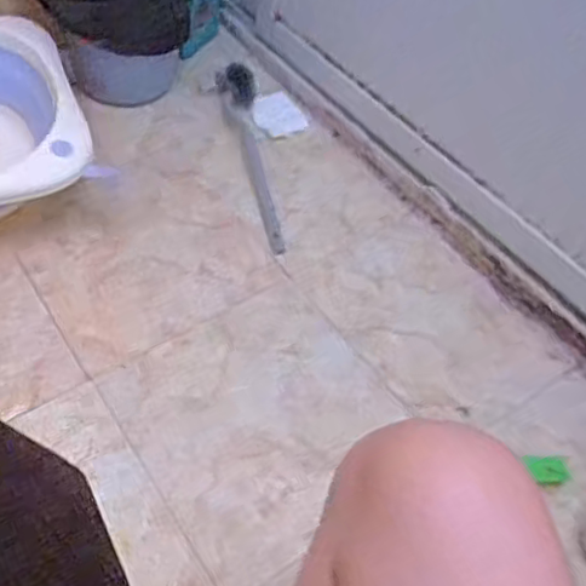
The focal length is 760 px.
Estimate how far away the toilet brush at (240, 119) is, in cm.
113.3
